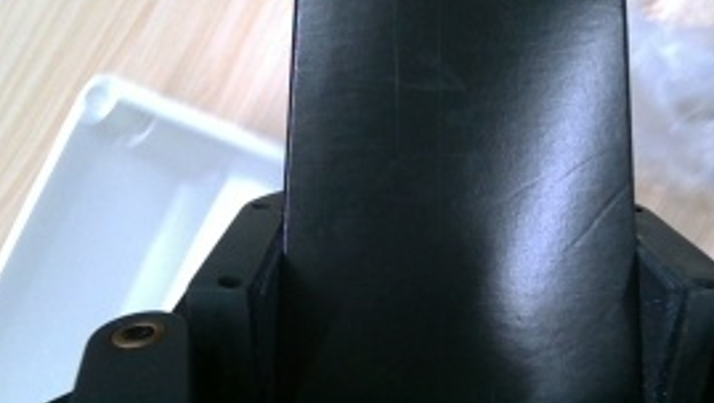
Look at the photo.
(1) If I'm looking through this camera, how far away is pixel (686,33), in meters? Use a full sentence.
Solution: In camera coordinates, pixel (686,33) has a depth of 0.246 m.
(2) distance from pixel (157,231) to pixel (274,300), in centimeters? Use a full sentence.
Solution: The distance of pixel (157,231) from pixel (274,300) is about 25.0 cm.
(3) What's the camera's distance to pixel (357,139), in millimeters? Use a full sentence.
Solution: Measured from the camera, pixel (357,139) is 94 mm away.
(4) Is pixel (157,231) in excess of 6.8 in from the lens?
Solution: yep
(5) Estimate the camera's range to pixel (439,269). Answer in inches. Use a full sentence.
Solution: The depth of pixel (439,269) is 3.5 in.
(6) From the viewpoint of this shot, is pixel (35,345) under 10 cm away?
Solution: nope
